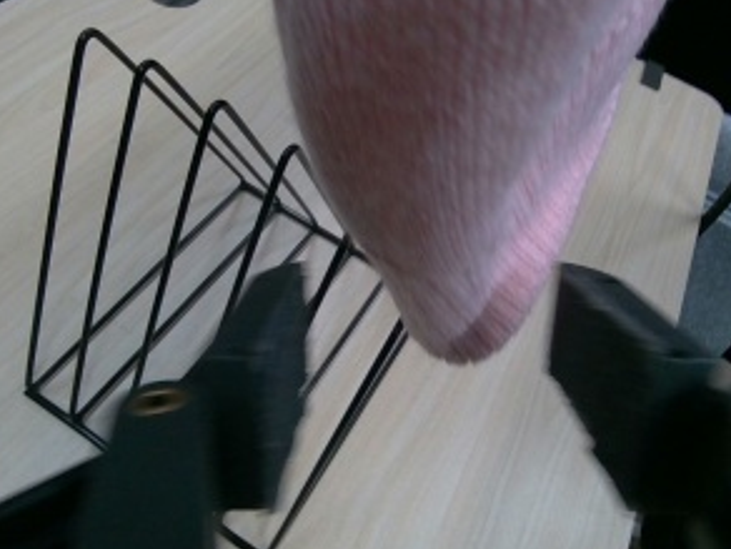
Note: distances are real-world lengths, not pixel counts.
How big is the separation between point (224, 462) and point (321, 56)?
61 millimetres

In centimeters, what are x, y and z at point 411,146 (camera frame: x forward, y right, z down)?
(8.8, 0.8, -2.1)

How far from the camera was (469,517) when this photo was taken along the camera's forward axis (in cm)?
31.0

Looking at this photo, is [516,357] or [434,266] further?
[516,357]

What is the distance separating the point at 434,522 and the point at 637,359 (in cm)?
26.6

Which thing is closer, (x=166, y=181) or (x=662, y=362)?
(x=662, y=362)

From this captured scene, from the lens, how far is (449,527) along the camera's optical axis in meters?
0.305

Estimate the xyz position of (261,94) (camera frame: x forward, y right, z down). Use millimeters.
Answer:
(456, -86, -151)

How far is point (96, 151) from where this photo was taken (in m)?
0.399

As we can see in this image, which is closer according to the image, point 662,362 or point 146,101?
point 662,362

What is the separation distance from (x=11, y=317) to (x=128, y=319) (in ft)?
0.216

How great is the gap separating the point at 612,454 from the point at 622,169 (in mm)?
466

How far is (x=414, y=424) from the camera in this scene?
332 millimetres

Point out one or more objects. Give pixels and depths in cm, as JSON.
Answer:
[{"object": "cloth", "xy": [471, 159], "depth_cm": 8.8}]

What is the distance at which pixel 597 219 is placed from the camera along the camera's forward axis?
0.446m

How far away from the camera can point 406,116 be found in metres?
0.085

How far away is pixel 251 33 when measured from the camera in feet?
1.613

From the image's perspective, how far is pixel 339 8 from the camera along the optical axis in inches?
3.07
